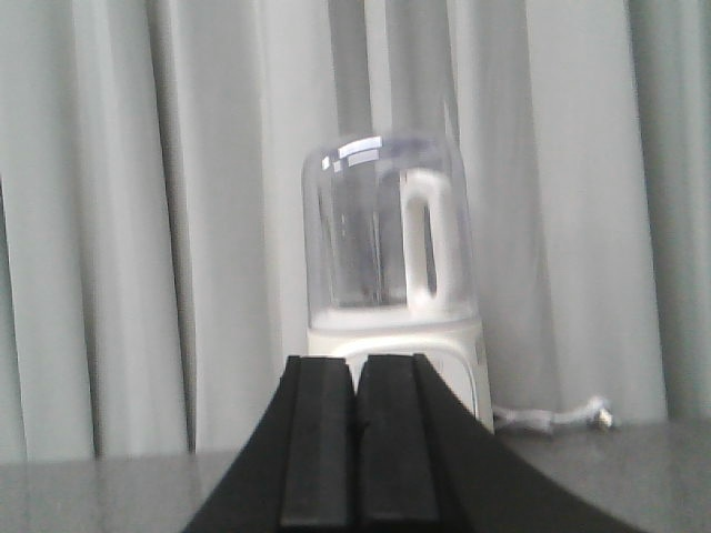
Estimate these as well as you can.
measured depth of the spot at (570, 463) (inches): 23.8
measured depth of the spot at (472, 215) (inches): 29.1
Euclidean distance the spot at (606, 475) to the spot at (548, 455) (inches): 2.9
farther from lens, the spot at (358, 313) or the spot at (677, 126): spot at (677, 126)
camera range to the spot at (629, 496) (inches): 20.4
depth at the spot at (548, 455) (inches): 24.9
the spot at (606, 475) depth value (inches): 22.4
